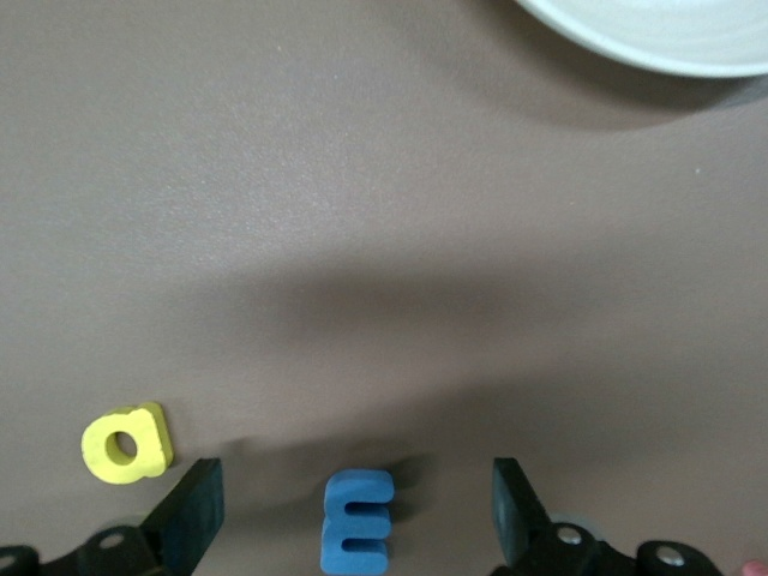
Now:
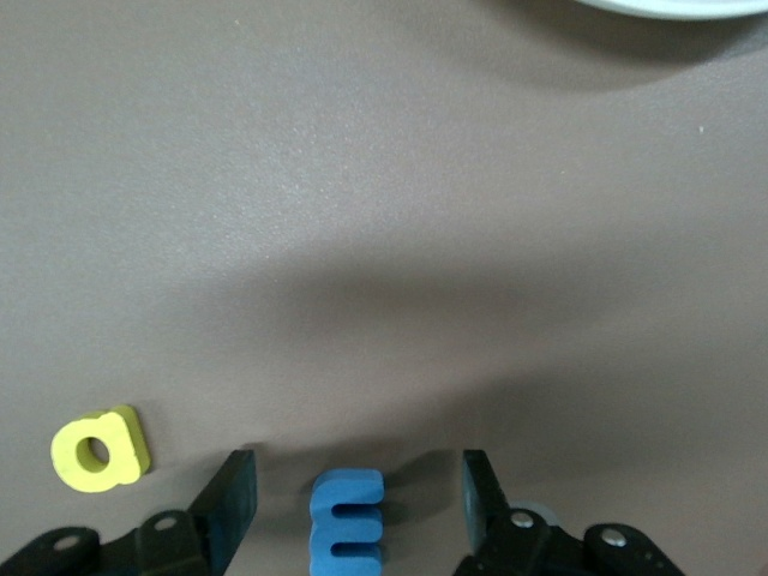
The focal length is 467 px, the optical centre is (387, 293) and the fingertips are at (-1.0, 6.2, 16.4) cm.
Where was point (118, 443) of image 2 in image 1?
[145, 438]
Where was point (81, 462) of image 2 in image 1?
[109, 455]
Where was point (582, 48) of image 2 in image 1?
[595, 91]
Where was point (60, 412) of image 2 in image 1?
[90, 406]
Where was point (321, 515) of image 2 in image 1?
[334, 511]
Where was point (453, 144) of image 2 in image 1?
[473, 172]
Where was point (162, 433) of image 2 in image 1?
[186, 430]
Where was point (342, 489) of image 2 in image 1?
[354, 488]
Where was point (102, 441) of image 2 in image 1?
[131, 435]
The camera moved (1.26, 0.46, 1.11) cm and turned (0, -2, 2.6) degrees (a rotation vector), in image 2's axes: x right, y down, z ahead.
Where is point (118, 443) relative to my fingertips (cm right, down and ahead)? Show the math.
In image 1: (145, 438)
Lens distortion: small
Corrected for the turn = (145, 438) rotated by (0, 2, -2.6) degrees = (172, 446)
Disparity in x = 172 − 118 = 54 px
Pixels from centre = 172 − 387 = -215 px
Depth = (focal length × move right − pixels from centre × move ahead) ÷ disparity = (467 × 1.26 − (-215) × 1.11) ÷ 54 = (588.42 − (-238.65)) ÷ 54 = 827.07 ÷ 54 = 15.3 cm
Right of the camera = (x − centre x) × depth ÷ focal length = (118 − 387) × 15.3 ÷ 467 = -8.8 cm
Down from the camera = (y − centre y) × depth ÷ focal length = (443 − 293) × 15.3 ÷ 467 = 4.9 cm
Offset = (right, down, depth) − fingertips = (-8.8, 4.9, 15.3) − (-1.0, 6.2, 16.4) = (-7.8, -1.3, -1.1) cm
Would closing now pinch that exact spot? no
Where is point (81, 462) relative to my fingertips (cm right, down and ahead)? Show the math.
In image 1: (109, 455)
Lens distortion: small
Corrected for the turn = (109, 455) rotated by (0, 2, -2.6) degrees = (138, 464)
Disparity in x = 138 − 81 = 57 px
Pixels from centre = 138 − 387 = -249 px
Depth = (focal length × move right − pixels from centre × move ahead) ÷ disparity = (467 × 1.26 − (-249) × 1.11) ÷ 57 = (588.42 − (-276.39)) ÷ 57 = 864.81 ÷ 57 = 15.2 cm
Right of the camera ≈ -10.1 cm
Down from the camera ≈ 5.6 cm
Offset = (right, down, depth) − fingertips = (-10.1, 5.6, 15.2) − (-1.0, 6.2, 16.4) = (-9.1, -0.6, -1.2) cm
Would closing now pinch that exact spot? no
